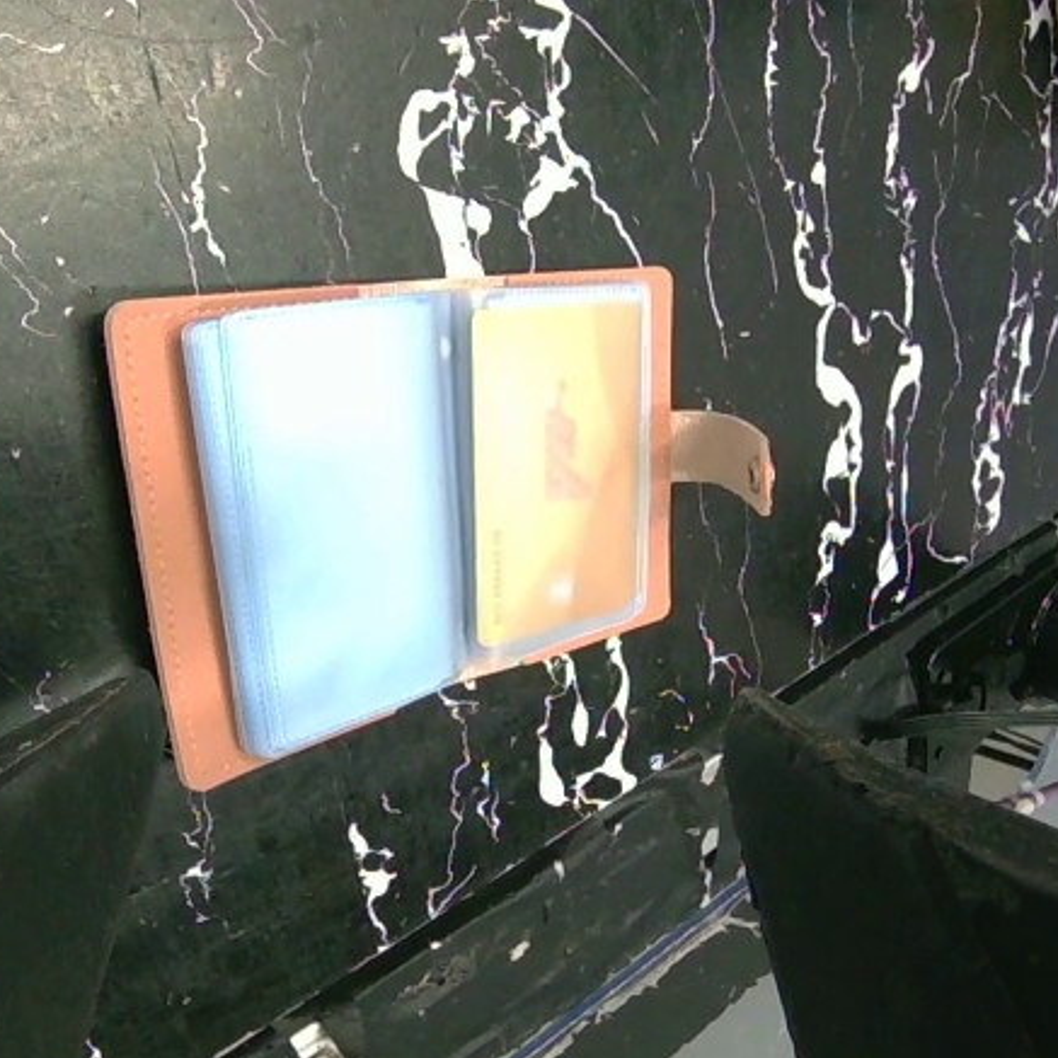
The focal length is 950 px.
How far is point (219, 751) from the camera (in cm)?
21.3
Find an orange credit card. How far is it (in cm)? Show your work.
Position in the image: (560, 407)
Edge pixels: (560, 291), (560, 635)
Span in the image = 635 - 291 = 344 px
Physical span ≈ 9.1 cm
Depth = focal length * physical span / span in the image = 950 * 9.1 / 344 = 25.1 cm
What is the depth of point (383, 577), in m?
0.22
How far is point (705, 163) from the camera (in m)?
0.27
